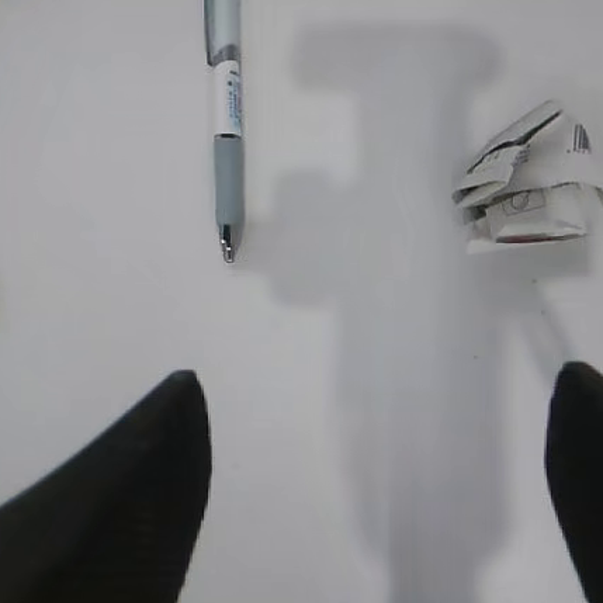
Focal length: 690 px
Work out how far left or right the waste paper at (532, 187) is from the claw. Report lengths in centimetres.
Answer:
6.3 centimeters right
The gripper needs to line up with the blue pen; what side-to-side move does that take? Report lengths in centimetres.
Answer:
6.2 centimeters left
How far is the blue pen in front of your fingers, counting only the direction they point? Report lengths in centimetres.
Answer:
19.7 centimeters
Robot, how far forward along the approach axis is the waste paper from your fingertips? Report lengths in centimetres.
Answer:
16.1 centimeters
